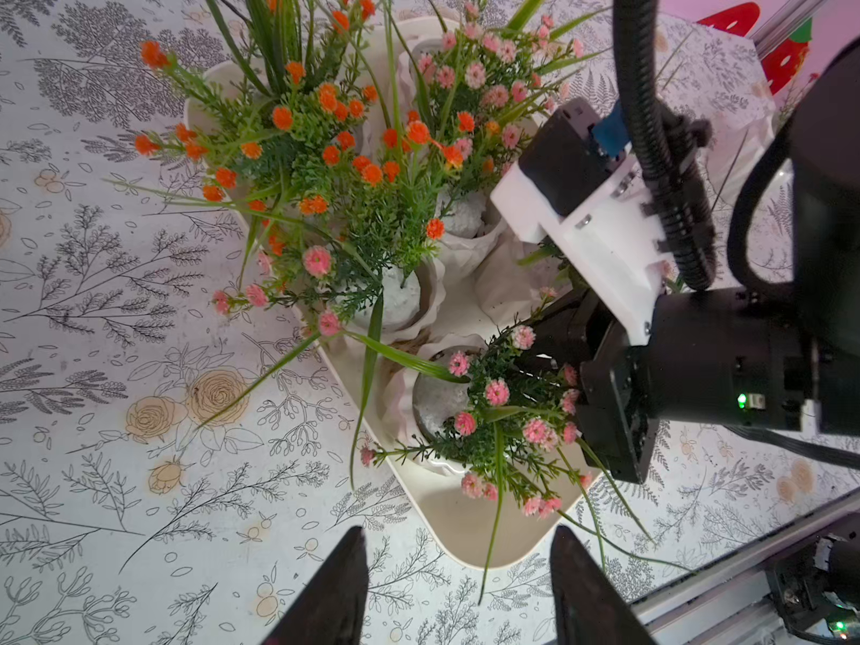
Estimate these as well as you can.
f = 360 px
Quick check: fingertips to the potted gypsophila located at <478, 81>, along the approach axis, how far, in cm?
15.0

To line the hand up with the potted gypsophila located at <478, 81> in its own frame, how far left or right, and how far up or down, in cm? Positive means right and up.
0.7, 11.2

